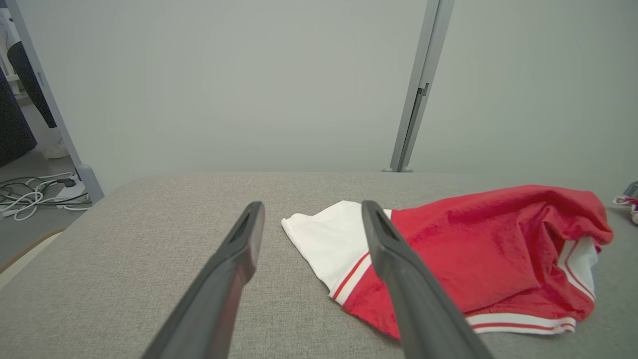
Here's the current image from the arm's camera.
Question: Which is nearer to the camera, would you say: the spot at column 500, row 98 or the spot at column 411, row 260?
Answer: the spot at column 411, row 260

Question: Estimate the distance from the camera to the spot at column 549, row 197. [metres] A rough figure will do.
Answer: 0.25 metres

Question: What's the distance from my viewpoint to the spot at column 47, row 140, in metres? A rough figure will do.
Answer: 1.47 metres

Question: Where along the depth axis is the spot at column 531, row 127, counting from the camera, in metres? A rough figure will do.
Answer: 0.77 metres

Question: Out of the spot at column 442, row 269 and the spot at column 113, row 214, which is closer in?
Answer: the spot at column 442, row 269

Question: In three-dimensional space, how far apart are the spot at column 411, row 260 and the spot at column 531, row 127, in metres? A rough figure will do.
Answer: 0.98 metres

